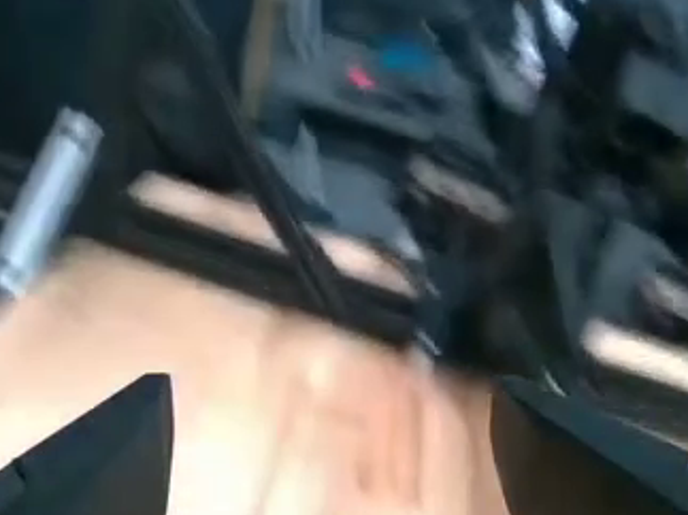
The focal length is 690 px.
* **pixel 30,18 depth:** 0.603m.
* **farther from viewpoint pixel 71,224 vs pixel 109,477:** Pixel 71,224.
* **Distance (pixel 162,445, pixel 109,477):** 0.022m.
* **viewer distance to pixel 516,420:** 0.098m.
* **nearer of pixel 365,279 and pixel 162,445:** Pixel 162,445.
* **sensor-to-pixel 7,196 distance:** 0.615m.
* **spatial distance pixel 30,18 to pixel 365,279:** 0.390m.
